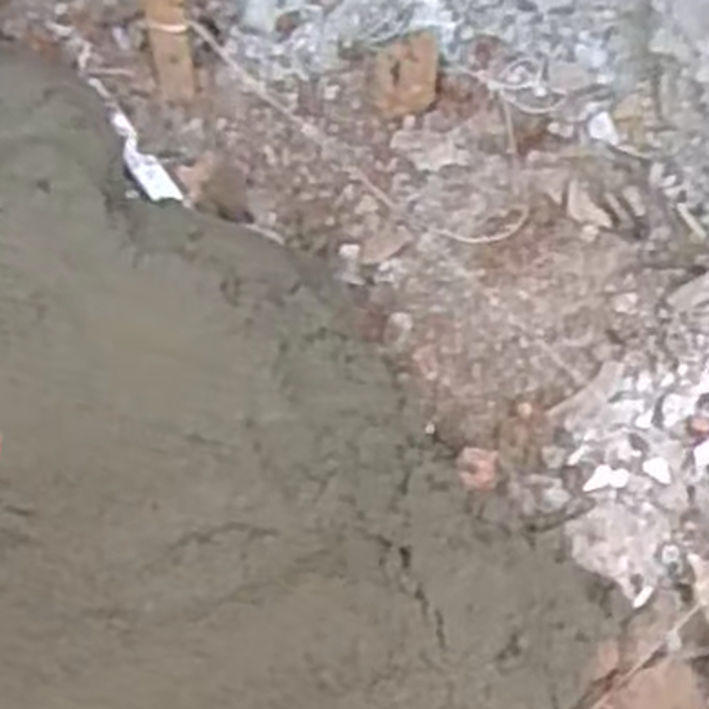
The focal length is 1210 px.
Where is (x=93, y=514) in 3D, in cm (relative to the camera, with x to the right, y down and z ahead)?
(-13.4, 8.2, 62.0)

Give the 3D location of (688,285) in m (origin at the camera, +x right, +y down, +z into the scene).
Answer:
(0.199, -0.041, 0.719)

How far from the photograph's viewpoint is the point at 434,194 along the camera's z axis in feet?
2.447

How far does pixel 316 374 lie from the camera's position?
0.661m

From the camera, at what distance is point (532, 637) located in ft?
1.932

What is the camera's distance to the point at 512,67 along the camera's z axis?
79.6 cm

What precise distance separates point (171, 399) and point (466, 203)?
221 mm

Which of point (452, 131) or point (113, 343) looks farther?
point (452, 131)

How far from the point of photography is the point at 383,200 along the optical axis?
75.4 cm

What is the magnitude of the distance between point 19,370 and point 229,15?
33.1cm

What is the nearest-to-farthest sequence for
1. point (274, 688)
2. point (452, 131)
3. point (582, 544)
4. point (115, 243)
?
point (274, 688) < point (582, 544) < point (115, 243) < point (452, 131)

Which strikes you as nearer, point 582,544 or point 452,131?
point 582,544

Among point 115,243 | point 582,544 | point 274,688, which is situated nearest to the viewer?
point 274,688

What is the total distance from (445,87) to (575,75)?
84 millimetres

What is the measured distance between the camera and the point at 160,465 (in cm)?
63.3

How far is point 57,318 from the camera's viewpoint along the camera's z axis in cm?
68.2

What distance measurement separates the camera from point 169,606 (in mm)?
590

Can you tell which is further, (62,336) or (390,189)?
(390,189)

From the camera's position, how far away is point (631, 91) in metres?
0.781

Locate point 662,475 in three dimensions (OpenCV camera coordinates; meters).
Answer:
(0.171, 0.067, 0.662)

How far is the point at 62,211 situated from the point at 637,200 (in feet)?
1.148

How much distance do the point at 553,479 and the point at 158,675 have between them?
23.9 cm

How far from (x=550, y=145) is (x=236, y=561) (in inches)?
13.81
